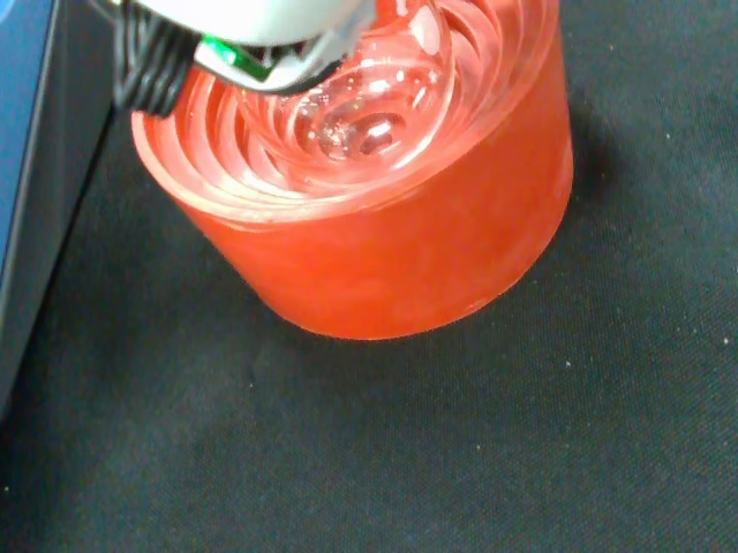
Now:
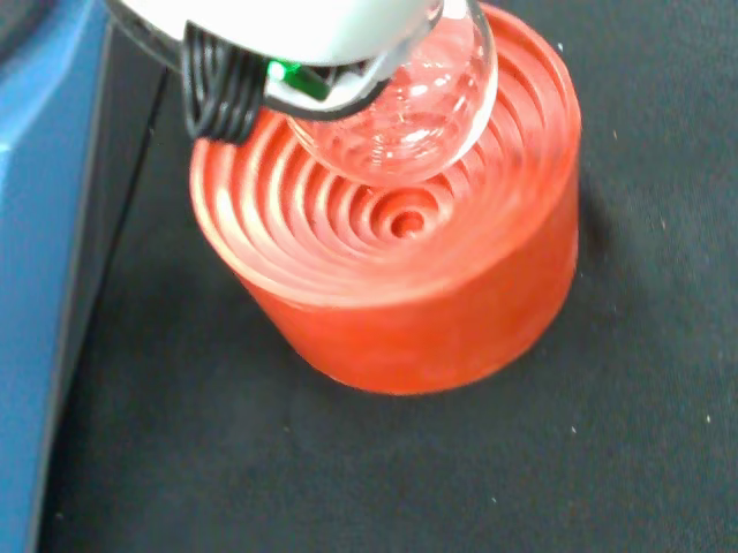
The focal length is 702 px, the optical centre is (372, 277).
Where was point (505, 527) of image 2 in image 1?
[491, 475]
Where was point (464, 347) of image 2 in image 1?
[435, 273]
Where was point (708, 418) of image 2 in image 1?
[726, 339]
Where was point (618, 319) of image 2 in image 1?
[618, 241]
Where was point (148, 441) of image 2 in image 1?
[103, 406]
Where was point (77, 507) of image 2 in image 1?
[28, 479]
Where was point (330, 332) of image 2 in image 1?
[279, 258]
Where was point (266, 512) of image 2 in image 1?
[227, 474]
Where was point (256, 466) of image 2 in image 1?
[217, 425]
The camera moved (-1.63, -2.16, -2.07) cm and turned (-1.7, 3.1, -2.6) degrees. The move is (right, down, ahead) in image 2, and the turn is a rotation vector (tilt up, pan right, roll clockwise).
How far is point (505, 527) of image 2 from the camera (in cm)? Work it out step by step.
Match in image 1: (491, 475)
Lens distortion: small
Without the rotation = (491, 475) rotated by (1.7, -3.1, 2.6) degrees = (443, 456)
Shift in y = 456 − 527 = -71 px
Pixels from centre = 456 − 277 = 179 px
Depth = (focal length × move down − pixels from centre × move ahead) / shift = (702 × (-2.16) − 179 × (-2.07)) / (-71) = (-1516.32 − (-370.53)) / (-71) = -1145.79 / (-71) = 16.1 cm
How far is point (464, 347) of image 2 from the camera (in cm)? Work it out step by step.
Match in image 1: (435, 273)
Lens distortion: small
Without the rotation = (435, 273) rotated by (1.7, -3.1, 2.6) degrees = (397, 254)
Shift in y = 254 − 347 = -93 px
Pixels from centre = 254 − 277 = -23 px
Depth = (focal length × move down − pixels from centre × move ahead) / shift = (702 × (-2.16) − (-23) × (-2.07)) / (-93) = (-1516.32 − 47.61) / (-93) = -1563.93 / (-93) = 16.8 cm
